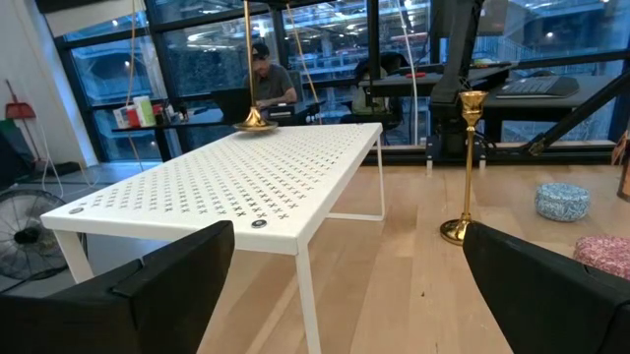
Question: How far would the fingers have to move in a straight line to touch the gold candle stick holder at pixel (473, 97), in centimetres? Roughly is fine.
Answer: around 36 centimeters

